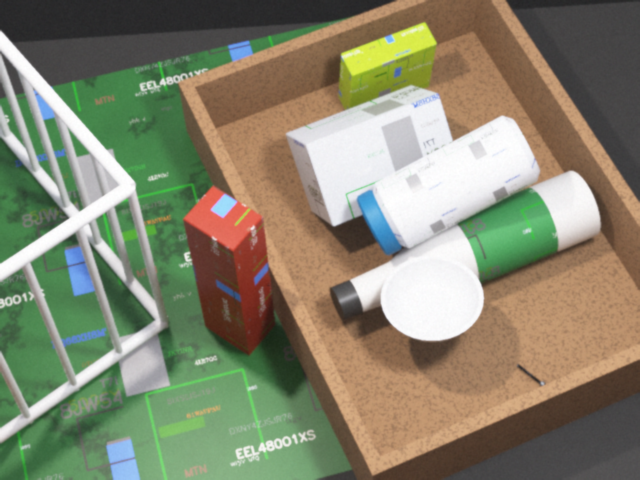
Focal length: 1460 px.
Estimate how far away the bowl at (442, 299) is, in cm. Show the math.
Actual size ≈ 8.1 cm
Endpoints: (381, 299), (482, 299)
Apparent size = 482 - 381 = 101 px
Distance = focal length * actual size / apparent size = 1460 * 8.1 / 101 = 117.1 cm
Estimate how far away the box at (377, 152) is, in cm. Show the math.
Actual size ≈ 13.3 cm
Endpoints: (302, 182), (447, 126)
Apparent size = sqrt((447 - 302)^2 + (182 - 126)^2) = 155 px
Distance = focal length * actual size / apparent size = 1460 * 13.3 / 155 = 125.3 cm
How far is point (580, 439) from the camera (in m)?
1.180
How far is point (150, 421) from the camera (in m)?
1.197
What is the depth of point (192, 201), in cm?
130.3
